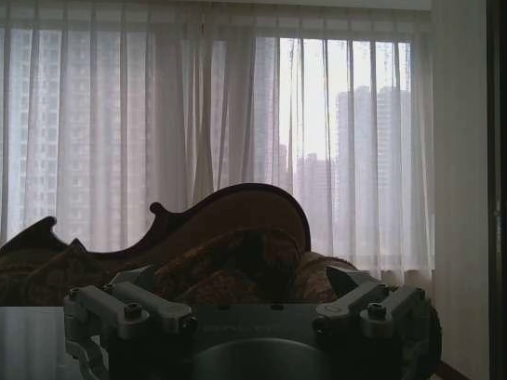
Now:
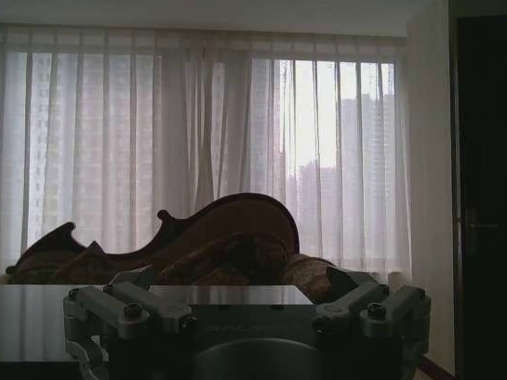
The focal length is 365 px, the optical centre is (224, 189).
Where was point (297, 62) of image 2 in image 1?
[305, 40]
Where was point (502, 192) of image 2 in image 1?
out of view
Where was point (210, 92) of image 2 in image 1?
[209, 73]
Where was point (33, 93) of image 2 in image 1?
[11, 74]
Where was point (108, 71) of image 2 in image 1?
[95, 50]
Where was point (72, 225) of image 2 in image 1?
[52, 220]
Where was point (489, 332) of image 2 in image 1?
out of view
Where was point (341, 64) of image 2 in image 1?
[354, 43]
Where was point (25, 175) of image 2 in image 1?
[4, 164]
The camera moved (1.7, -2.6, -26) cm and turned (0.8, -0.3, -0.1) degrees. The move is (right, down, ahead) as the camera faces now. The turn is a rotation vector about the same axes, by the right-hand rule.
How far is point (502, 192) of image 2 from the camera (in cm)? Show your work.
In image 1: out of view, so can't triangulate
Depth by eye ≈ 180.1 cm
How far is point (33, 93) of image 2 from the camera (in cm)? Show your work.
In image 1: (11, 74)
Lens distortion: small
Corrected for the turn = (11, 74) rotated by (-0.8, 0.3, 0.1) degrees = (15, 80)
Disparity in x = 15 - 33 = -18 px
Pixels from centre = 15 - 224 = -209 px
Depth = (focal length · move right - pixels from centre · move ahead) / disparity = (365 · 1.7 - (-209) · (-26)) / (-18) = (620.5 - 5434) / (-18) = -4813.5 / (-18) = 267.4 cm
